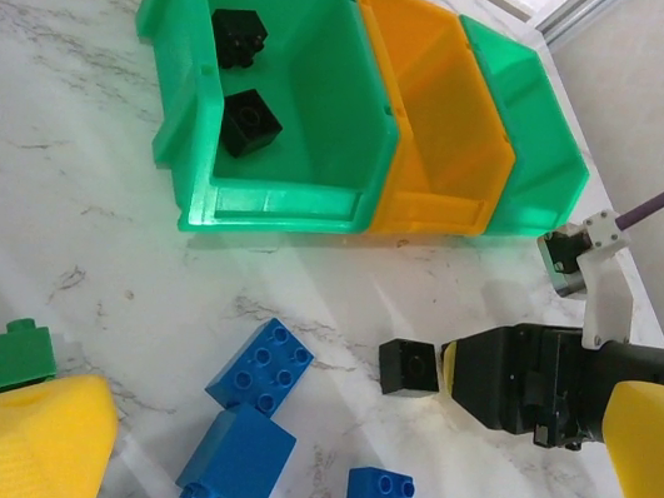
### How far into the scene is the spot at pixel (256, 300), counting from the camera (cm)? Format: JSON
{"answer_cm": 28.4}

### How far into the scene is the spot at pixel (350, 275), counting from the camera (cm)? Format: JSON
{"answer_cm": 33.1}

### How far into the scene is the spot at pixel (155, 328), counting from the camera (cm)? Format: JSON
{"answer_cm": 24.6}

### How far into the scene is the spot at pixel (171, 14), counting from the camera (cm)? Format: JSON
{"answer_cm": 27.8}

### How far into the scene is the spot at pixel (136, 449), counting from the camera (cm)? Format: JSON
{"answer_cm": 22.1}

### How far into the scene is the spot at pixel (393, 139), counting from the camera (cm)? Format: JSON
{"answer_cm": 28.6}

